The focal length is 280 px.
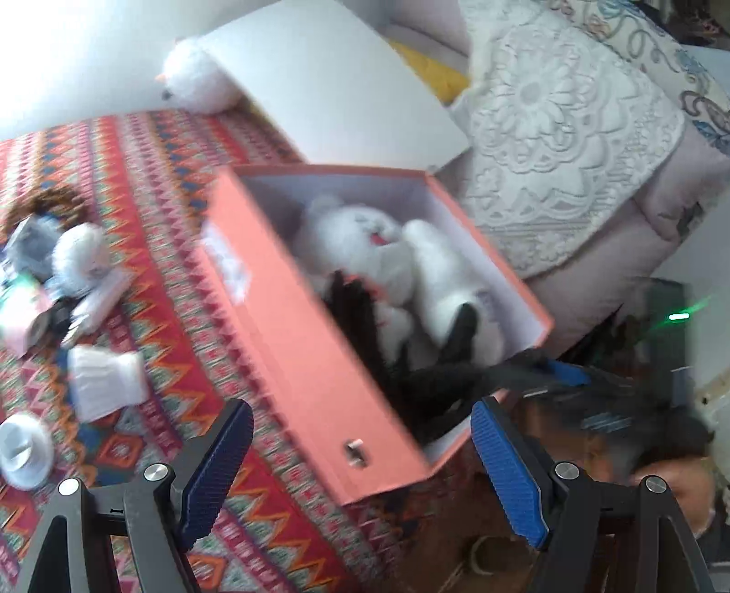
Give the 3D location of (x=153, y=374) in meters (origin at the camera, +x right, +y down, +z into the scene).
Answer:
(-0.205, 0.069, 0.221)

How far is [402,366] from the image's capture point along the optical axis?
11.41 inches

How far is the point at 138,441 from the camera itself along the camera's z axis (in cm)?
17.8

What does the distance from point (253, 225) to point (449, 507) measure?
1.204 feet

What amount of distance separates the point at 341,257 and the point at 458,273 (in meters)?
0.15

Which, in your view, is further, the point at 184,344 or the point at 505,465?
the point at 184,344

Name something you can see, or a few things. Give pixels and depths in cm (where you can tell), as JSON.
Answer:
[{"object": "small white fluffy toy", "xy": [82, 260]}, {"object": "busy woven cloth", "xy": [151, 192]}, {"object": "small white plush bird", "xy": [192, 78]}, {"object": "open coral-pink cardboard box", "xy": [292, 329], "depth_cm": 21.4}, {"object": "white round dish", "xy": [25, 449]}, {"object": "white lace throw", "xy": [561, 123]}]

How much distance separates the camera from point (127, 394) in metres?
0.18

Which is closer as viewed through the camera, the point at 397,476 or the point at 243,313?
the point at 397,476

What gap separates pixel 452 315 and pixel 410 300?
0.197 ft

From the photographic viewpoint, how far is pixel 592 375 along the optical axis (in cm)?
18.7

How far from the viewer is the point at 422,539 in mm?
244

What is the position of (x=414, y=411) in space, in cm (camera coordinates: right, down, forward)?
(4.6, 10.5, 26.9)

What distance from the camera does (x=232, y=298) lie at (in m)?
0.28

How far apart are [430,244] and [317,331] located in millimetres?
228

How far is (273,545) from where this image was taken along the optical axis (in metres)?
0.18

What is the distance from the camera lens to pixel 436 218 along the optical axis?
43.7 cm

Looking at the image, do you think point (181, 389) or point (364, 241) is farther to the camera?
point (364, 241)
